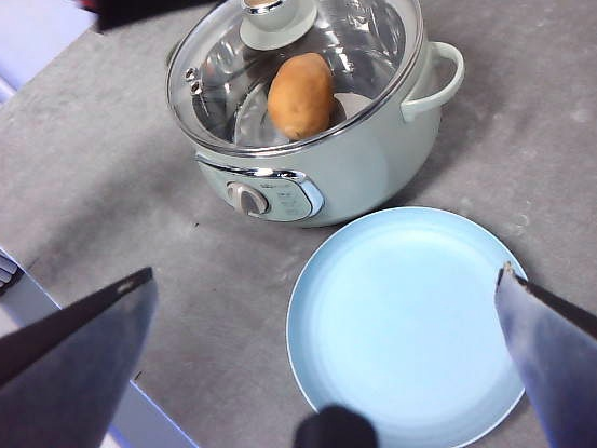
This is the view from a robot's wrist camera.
Q: Image-space vertical direction needed to move the lid onto the potato: up or down?
A: down
Q: Considering only the image's vertical axis, to reach the potato, which way does the plate seen at (395, 339) need to move?
A: up
Q: Would moving the gripper to the right take it away from the potato?
A: yes
Q: Moving 43 centimetres along the pointing direction, do the gripper's fingertips overshoot the plate seen at (395, 339)?
A: yes
